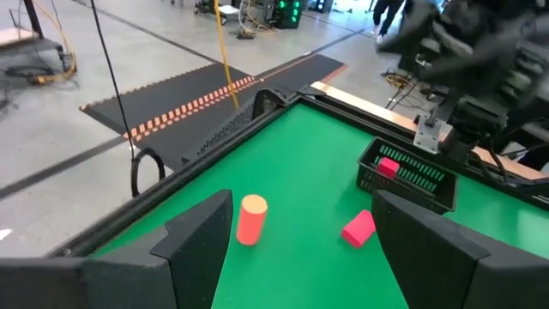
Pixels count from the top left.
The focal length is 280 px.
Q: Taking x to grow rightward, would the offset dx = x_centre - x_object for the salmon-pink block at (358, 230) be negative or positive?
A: Negative
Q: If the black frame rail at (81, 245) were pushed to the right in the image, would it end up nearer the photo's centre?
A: Yes
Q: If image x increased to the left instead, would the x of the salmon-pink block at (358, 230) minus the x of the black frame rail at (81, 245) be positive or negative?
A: Negative
